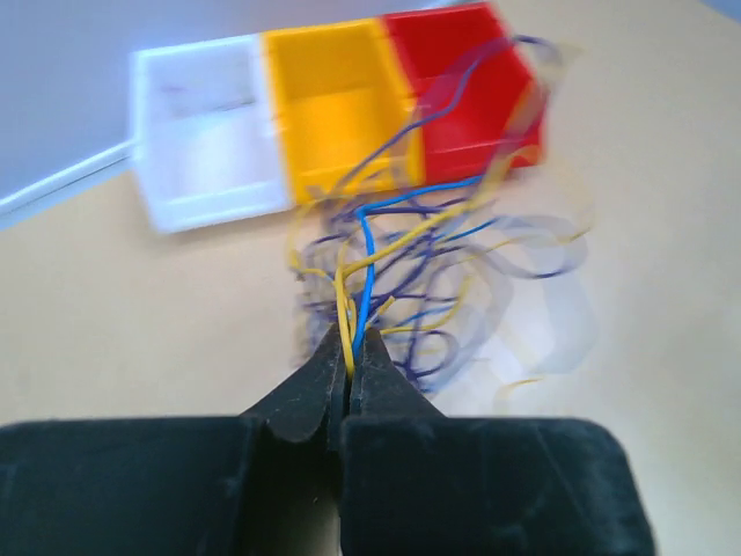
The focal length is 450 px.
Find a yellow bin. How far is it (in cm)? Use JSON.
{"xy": [343, 97], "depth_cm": 50.4}
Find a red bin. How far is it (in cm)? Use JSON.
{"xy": [431, 39], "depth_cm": 48.0}
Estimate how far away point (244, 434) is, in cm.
3.7
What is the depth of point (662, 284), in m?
0.401
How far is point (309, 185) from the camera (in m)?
0.400
